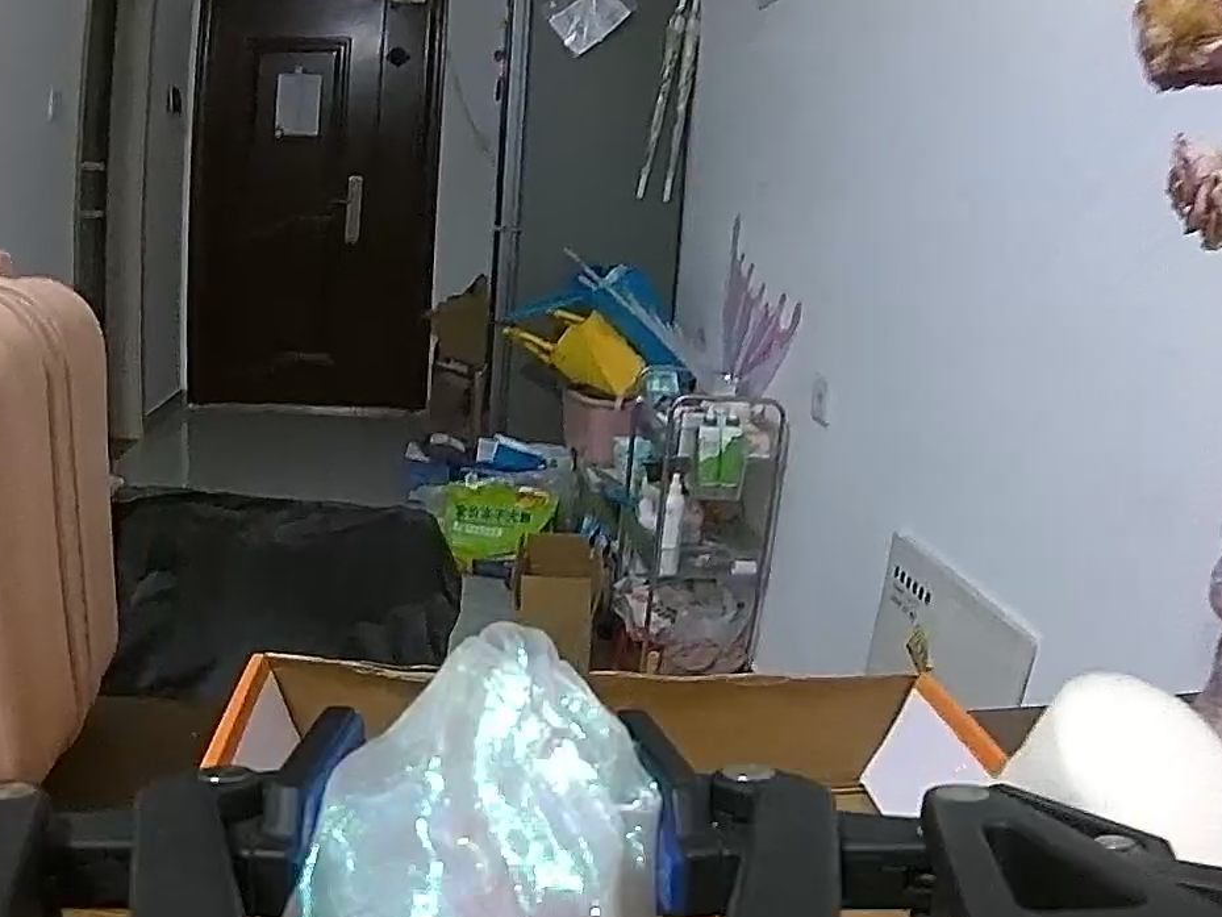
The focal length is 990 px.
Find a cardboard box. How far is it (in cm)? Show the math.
Location: (557, 575)
Endpoints: (513, 596), (595, 605)
Apparent span = √((595 - 513)² + (605 - 596)²) = 82 px
Physical span ≈ 18.0 cm
Depth = focal length × physical span / apparent span = 990 × 18.0 / 82 = 217.3 cm
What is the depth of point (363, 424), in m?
4.58
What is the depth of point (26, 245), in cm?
271.7
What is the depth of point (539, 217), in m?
2.87
